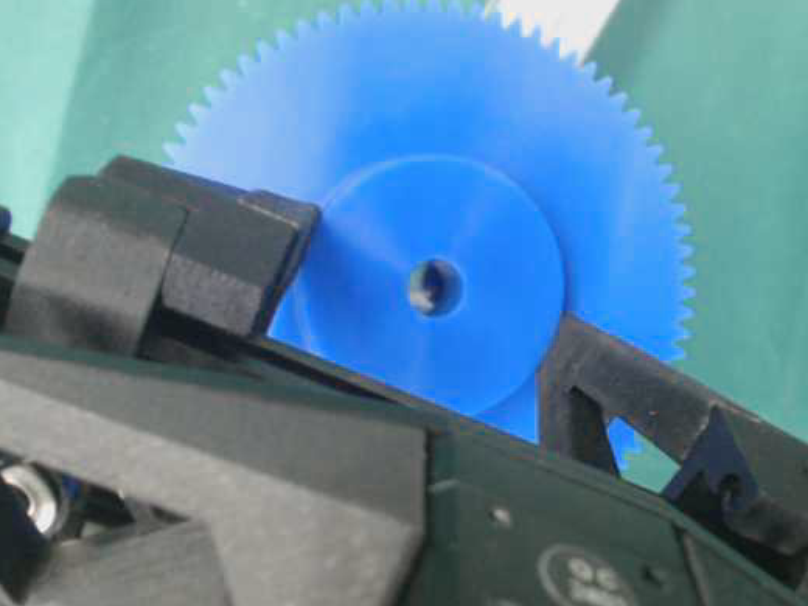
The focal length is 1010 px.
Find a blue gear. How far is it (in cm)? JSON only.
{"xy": [499, 188], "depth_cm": 17.2}
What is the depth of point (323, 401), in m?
0.105
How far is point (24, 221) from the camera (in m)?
0.277
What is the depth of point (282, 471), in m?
0.093
